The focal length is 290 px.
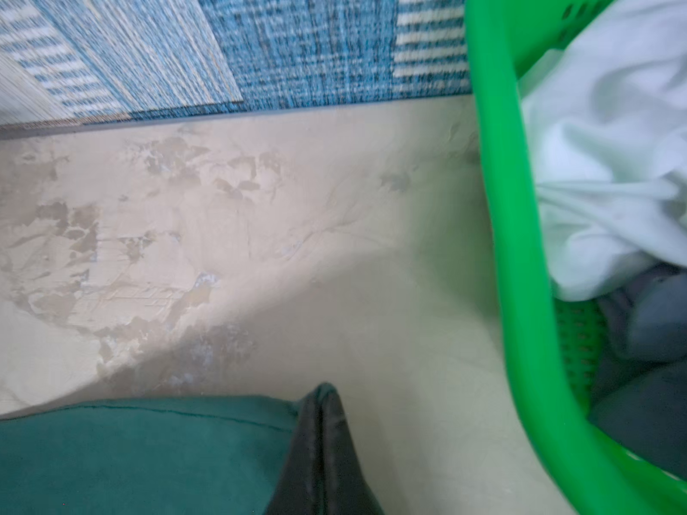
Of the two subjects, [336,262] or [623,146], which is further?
[336,262]

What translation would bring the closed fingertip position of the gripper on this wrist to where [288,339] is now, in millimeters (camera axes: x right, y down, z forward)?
(-29, 4, 105)

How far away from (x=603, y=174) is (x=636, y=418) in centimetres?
10.3

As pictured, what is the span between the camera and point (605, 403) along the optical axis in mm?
152

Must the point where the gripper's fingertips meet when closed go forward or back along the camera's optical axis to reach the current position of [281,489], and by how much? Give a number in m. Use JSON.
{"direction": "back", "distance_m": 0.035}

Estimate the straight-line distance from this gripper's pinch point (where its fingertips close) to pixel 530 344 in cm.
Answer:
7.2

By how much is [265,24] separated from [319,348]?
8.97 inches

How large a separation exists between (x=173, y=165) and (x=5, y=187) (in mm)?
191

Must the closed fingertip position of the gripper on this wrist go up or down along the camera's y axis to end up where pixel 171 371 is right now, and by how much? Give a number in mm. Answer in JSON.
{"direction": "down", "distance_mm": 28}

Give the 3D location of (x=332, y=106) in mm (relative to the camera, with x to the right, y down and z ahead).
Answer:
(-11, -124, 252)

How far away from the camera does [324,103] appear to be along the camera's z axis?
275mm

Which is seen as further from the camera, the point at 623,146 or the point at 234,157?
the point at 234,157

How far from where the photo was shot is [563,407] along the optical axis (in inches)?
3.64

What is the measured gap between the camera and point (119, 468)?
0.18 metres

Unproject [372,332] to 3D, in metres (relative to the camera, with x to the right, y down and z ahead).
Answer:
(0.018, 0.047, 0.196)

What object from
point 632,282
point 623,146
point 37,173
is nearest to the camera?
point 623,146

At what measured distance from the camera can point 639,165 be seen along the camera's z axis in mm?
124

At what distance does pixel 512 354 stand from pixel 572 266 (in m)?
0.09

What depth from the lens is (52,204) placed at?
0.828 ft

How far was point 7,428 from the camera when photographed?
0.19 m

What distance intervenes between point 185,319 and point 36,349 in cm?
13.2

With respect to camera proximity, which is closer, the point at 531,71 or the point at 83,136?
the point at 531,71

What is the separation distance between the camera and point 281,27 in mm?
215

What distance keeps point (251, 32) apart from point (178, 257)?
0.577 ft

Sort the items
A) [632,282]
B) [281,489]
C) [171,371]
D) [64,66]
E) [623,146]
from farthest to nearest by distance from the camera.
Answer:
[64,66]
[171,371]
[632,282]
[623,146]
[281,489]

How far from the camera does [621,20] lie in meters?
0.15

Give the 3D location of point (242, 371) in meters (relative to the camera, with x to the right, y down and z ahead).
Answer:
(-0.070, 0.074, 0.196)
